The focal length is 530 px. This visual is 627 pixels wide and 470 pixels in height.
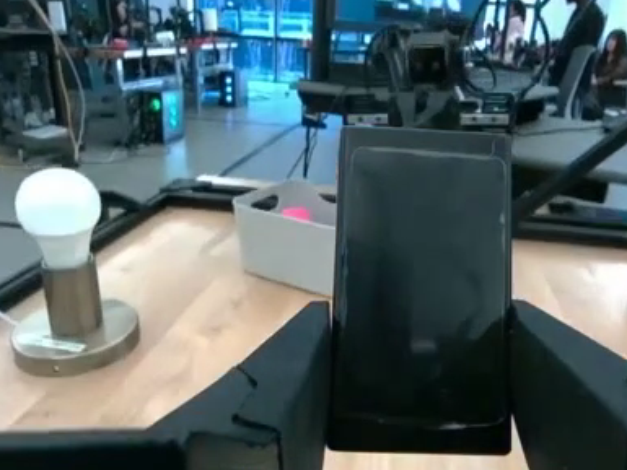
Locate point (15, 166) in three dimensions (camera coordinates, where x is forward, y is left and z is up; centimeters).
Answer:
(419.3, 223.7, 51.9)

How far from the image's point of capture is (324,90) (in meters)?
1.215

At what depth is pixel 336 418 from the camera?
9.3cm

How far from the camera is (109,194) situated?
0.751 m

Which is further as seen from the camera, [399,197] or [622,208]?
[622,208]

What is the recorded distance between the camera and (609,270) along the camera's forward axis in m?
0.644

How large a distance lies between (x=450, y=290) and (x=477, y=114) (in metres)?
0.478

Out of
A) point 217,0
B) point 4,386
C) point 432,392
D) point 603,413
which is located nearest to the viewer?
point 603,413

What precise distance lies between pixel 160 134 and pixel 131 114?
298mm

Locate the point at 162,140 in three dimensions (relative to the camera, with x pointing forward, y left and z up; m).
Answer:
(5.021, 1.385, 0.876)

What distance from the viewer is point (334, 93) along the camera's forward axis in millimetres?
1195

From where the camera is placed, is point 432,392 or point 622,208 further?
point 622,208

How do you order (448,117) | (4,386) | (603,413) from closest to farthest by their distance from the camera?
(603,413)
(4,386)
(448,117)

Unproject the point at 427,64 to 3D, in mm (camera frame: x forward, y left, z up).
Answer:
(549, -122, 182)

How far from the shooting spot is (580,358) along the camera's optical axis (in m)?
0.074

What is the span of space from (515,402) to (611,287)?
60.2 cm

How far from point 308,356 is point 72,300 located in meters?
0.418

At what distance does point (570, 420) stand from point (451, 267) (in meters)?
0.034

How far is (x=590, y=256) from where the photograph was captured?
689mm

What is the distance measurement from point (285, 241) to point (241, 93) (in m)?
5.025

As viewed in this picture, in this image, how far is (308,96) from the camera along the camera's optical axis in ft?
4.136

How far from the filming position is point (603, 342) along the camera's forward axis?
0.486 m

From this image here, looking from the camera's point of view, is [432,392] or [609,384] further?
[432,392]
